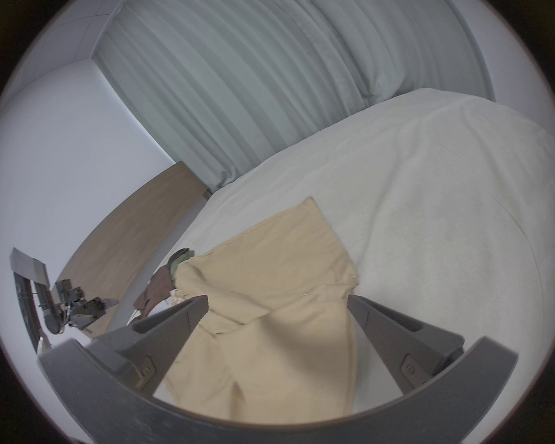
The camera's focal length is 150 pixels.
The z-distance from the camera to the point at (177, 234) is 102 centimetres.
Going straight from the point at (177, 234) to the point at (320, 346) covers 121 centimetres.
Seen from the camera, the point at (320, 346) lies at a depth of 11 centimetres.
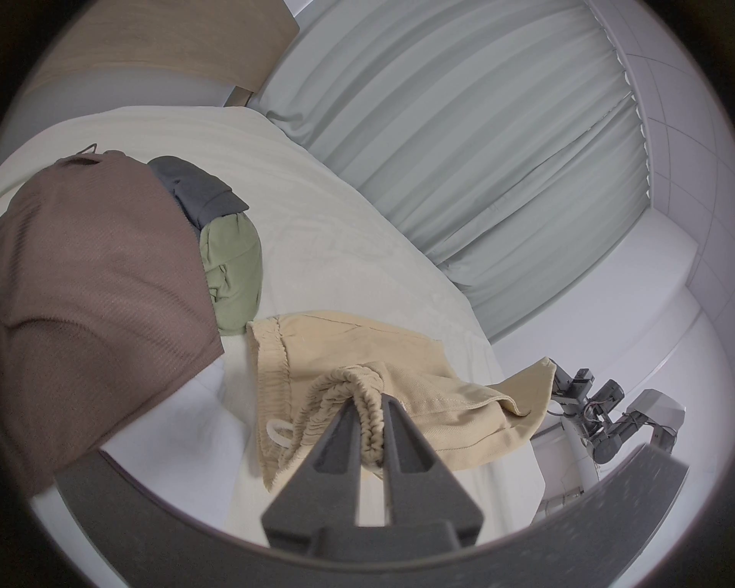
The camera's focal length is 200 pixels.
The z-distance from the camera to the point at (227, 193) is 21 centimetres.
Going straight from the point at (534, 308) to the point at (231, 275) covers 235 centimetres.
Seen from the camera, the point at (398, 340) lies at a depth of 36 centimetres.
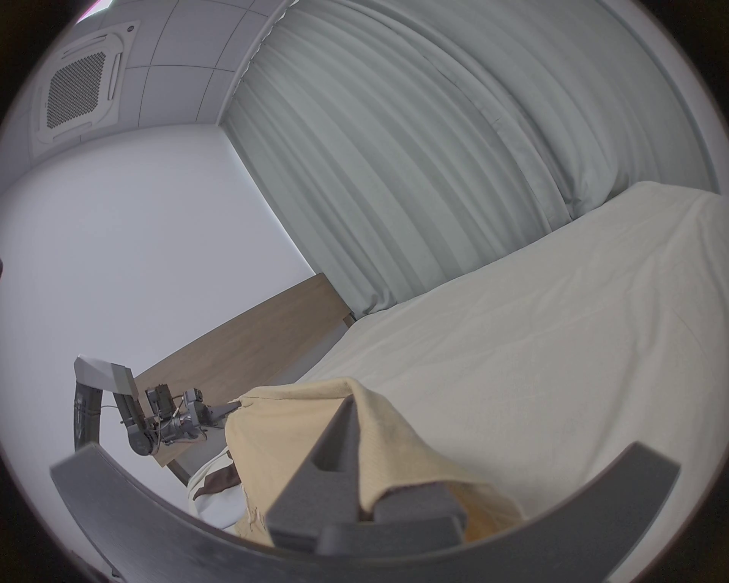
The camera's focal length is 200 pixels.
The z-distance from the camera to the point at (279, 264) is 139 centimetres.
Going straight from the point at (291, 225) to the point at (419, 396) covers 142 centimetres.
Seen from the camera, the point at (290, 374) lies at a depth of 104 centimetres.
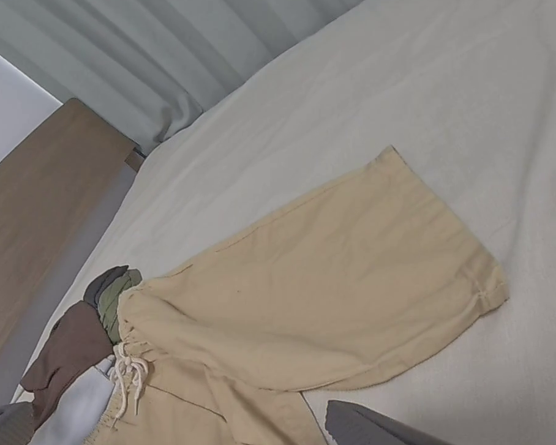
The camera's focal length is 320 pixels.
The z-distance from the camera to the point at (136, 418) is 31 centimetres.
Going straight from the point at (269, 57) to the point at (215, 246) covers 92 centimetres.
Seen from the camera, the point at (269, 57) lies at a depth of 113 centimetres.
